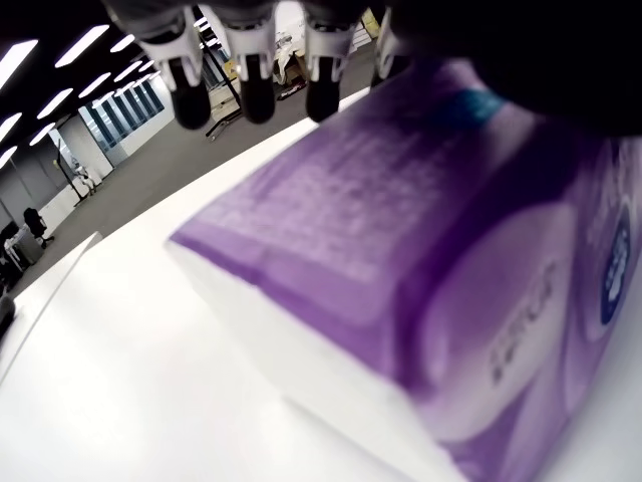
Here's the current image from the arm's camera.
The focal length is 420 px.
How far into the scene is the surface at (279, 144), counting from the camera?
That's 41.0 cm.
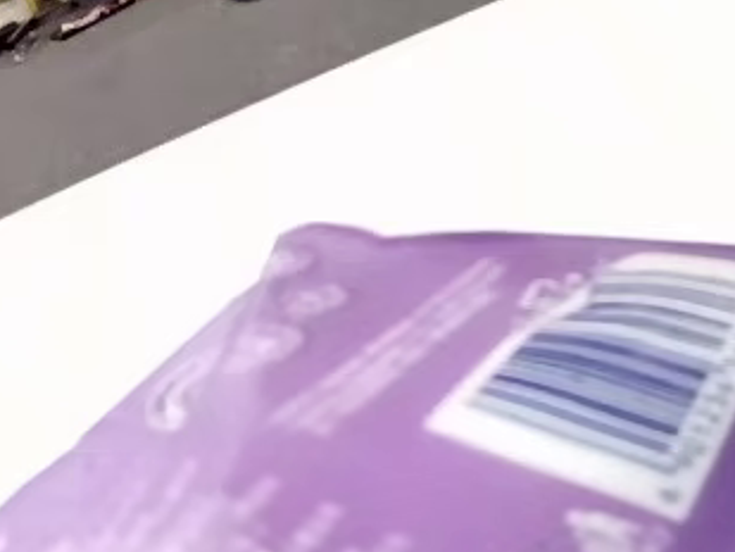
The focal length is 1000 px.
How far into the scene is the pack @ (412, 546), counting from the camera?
That's 7.4 cm.
